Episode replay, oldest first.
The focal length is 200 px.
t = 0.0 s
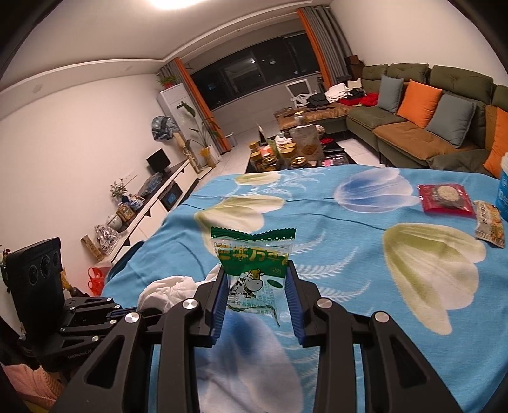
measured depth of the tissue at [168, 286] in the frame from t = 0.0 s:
16 centimetres.
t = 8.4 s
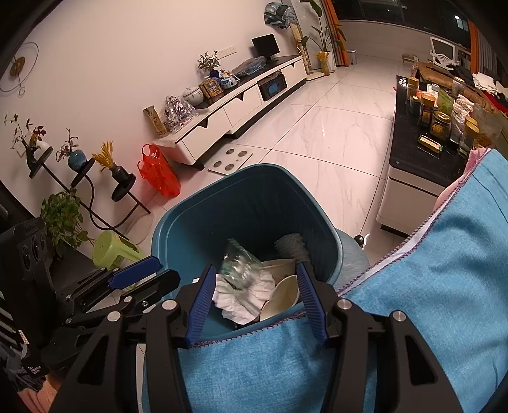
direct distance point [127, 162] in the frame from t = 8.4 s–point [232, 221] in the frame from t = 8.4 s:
141 centimetres.
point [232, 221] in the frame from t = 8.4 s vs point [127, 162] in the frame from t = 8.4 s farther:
Point [127, 162] in the frame from t = 8.4 s.
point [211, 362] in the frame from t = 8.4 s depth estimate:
9 centimetres.
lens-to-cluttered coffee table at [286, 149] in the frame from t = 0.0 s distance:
97 centimetres.
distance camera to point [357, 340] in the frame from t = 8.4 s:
5 centimetres.
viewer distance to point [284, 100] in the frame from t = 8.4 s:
183 centimetres.
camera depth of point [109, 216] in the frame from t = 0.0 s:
166 centimetres.
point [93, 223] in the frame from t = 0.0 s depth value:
146 centimetres.
